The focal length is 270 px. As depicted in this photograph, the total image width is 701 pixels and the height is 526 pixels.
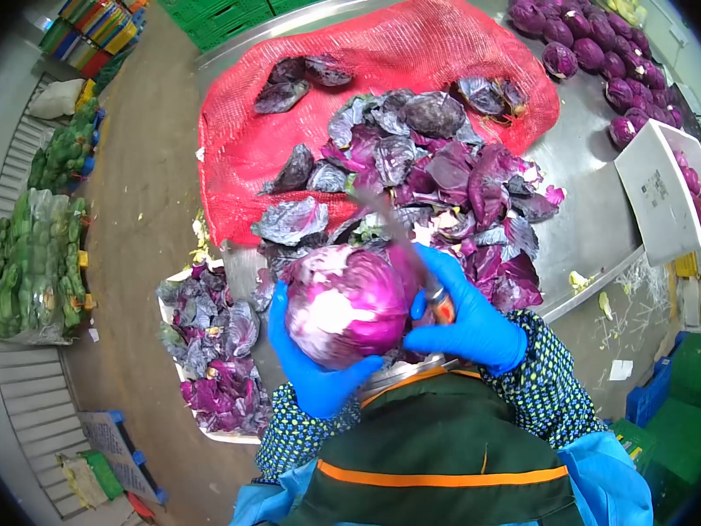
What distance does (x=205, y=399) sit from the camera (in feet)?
2.302

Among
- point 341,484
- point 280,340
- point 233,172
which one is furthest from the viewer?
point 233,172

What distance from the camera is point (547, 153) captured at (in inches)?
18.62

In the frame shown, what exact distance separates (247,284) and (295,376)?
348mm

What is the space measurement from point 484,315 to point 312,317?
0.152 metres

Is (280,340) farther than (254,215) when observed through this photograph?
No

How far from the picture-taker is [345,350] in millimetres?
210

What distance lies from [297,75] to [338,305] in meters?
0.594

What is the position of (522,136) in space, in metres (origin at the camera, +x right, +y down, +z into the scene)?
(0.352, -0.258, 0.421)

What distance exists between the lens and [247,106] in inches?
18.90

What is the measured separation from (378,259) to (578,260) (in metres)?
0.544

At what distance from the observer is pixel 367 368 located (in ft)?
0.712

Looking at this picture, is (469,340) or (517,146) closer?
(469,340)

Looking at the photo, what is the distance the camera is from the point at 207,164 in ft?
1.505

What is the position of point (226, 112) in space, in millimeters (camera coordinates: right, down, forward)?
(-268, -325, 472)

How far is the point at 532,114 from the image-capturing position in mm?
388

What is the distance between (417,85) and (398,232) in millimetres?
325

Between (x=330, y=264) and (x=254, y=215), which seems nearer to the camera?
(x=330, y=264)

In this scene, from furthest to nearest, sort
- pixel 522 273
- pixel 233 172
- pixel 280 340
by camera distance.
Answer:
1. pixel 233 172
2. pixel 522 273
3. pixel 280 340

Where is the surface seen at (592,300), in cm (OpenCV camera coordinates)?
(142.1, 22.7, 108.8)

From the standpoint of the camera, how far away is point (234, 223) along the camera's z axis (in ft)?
1.544

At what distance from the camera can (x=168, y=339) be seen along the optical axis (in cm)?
66.5

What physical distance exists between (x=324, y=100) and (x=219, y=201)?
1.124 ft
